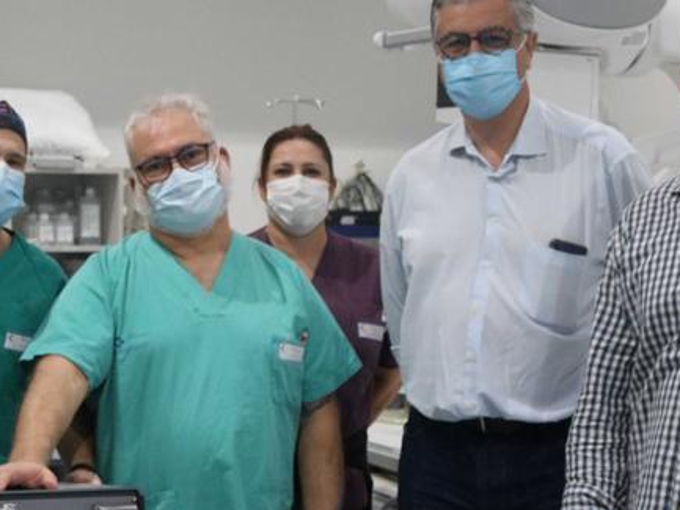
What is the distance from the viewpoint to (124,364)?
234cm

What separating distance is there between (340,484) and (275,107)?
3.97 meters

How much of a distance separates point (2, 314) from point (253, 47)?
13.2ft

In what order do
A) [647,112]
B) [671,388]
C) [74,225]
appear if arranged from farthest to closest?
[647,112]
[74,225]
[671,388]

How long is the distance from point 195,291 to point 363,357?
0.73m

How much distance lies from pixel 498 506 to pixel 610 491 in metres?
0.26

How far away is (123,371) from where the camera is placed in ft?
7.68

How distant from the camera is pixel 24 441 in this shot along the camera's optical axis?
2.22 meters

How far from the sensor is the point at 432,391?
96.1 inches

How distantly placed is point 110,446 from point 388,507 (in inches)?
37.0

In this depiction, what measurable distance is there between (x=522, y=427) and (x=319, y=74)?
14.1 ft

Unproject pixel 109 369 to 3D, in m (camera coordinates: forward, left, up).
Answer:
(2.36, 0.37, -0.19)

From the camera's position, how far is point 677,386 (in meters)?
2.07

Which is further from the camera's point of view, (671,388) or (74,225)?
(74,225)

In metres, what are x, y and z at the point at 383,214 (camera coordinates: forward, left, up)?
(2.68, -0.08, 0.07)

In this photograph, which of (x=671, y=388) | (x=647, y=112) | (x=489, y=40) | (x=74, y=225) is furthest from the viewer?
(x=647, y=112)

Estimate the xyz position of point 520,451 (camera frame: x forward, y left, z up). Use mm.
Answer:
(2386, -282, -312)

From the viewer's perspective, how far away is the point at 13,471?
2.10 metres

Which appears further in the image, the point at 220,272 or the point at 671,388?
the point at 220,272

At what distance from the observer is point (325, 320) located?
2518 millimetres

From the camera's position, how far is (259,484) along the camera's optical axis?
2.38 m

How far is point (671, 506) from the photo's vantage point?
2.06 meters
